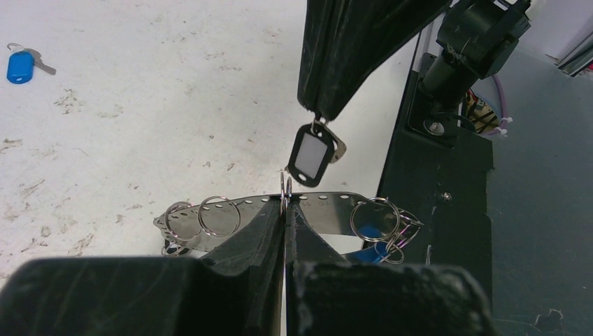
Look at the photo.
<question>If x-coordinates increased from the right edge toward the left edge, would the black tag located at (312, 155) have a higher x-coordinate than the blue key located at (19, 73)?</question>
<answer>no</answer>
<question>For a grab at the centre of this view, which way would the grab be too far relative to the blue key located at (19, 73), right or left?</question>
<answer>right</answer>
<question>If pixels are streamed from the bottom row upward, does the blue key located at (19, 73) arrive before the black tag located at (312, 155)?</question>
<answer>no</answer>
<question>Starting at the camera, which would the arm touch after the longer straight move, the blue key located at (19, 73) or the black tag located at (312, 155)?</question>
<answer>the blue key</answer>
